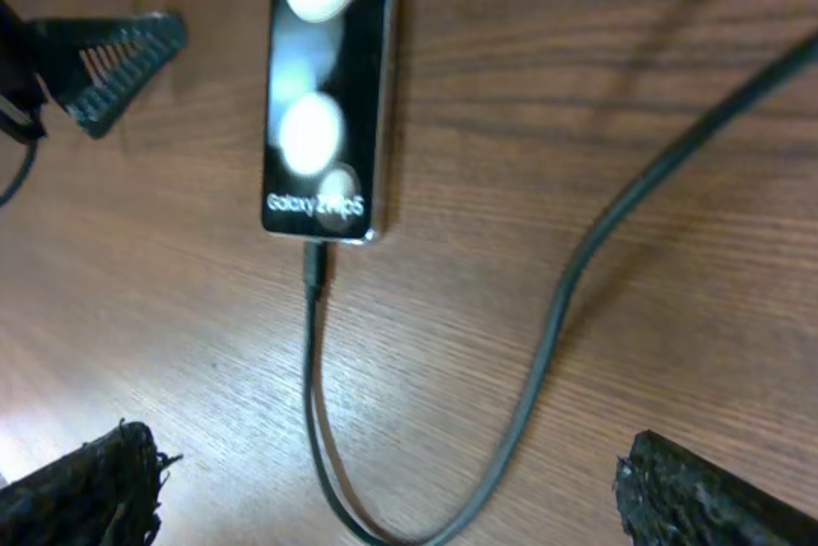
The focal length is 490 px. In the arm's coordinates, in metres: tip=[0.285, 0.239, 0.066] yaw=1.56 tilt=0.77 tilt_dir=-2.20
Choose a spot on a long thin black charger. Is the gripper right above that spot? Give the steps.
Long thin black charger: pixel (730, 108)
Spot straight below the gripper: (545, 381)
Offset right in the image ≈ 0.048 m
Offset up in the image ≈ 0.075 m
Image right, in the arm's axes = (cos(yaw), sin(yaw)) = (cos(1.56), sin(1.56)) = (0.011, 1.000)
Image up, in the arm's axes = (-sin(yaw), cos(yaw)) = (-1.000, 0.011)
Move = offset right × image right + offset up × image up = 0.048 × (0.011, 1.000) + 0.075 × (-1.000, 0.011) = (-0.074, 0.049) m
New position = tip + move = (0.285, 0.239) + (-0.074, 0.049) = (0.211, 0.288) m
Length of the move = √((-0.074)² + 0.049²) = 0.089 m
Lined up (within 0.02 m)? 0.089 ≥ 0.02, so no
